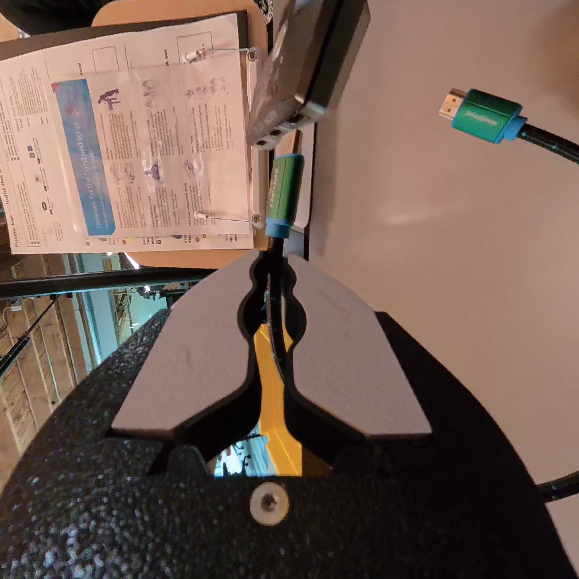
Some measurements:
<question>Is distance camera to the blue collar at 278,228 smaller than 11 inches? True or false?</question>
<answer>true</answer>
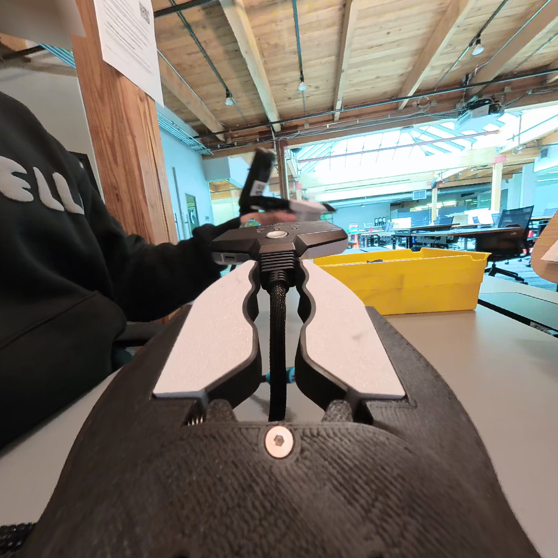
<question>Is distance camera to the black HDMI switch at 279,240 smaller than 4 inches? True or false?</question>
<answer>false</answer>
